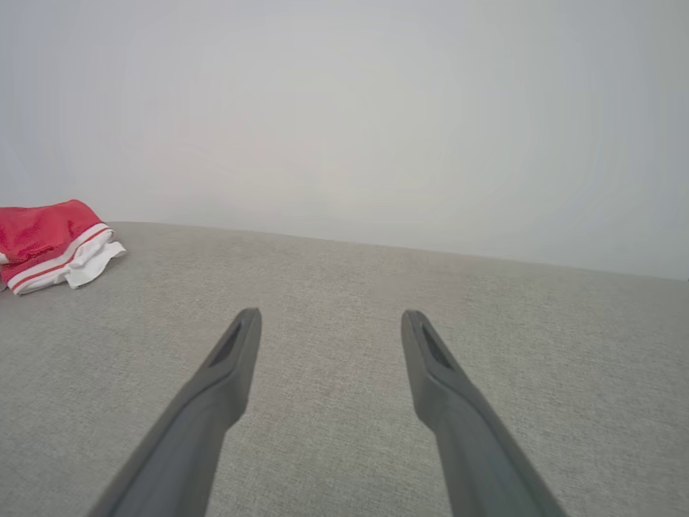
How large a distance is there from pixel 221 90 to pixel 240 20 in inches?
4.12

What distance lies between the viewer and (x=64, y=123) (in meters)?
0.674

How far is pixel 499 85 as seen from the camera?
45.9 cm

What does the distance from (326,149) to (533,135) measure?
0.946ft

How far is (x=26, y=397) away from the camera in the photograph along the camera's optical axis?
25.7cm

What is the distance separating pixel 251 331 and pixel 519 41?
494mm

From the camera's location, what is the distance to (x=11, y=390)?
26.4 cm

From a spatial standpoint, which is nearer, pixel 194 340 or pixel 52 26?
pixel 194 340

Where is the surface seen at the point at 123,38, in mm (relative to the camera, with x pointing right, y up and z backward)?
(-360, 359, -554)

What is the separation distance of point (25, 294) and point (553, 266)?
1.939 ft

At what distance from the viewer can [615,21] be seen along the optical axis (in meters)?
0.395

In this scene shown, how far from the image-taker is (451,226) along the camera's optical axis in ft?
1.858

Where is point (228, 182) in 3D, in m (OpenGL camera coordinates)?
(-0.208, 0.136, -0.634)

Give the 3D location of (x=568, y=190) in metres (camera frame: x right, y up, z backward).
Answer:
(0.304, 0.092, -0.496)

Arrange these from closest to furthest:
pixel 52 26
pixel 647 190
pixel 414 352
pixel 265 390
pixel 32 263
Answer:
pixel 414 352, pixel 265 390, pixel 32 263, pixel 647 190, pixel 52 26

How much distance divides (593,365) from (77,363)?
1.306 ft

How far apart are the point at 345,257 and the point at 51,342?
29.4 centimetres

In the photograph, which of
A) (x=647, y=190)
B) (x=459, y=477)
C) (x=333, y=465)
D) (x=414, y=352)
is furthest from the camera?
(x=647, y=190)

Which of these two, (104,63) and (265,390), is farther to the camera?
(104,63)

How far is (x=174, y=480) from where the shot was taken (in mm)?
60

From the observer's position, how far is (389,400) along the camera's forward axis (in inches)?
9.39

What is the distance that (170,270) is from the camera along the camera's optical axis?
1.305 feet

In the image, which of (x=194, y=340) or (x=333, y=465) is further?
(x=194, y=340)
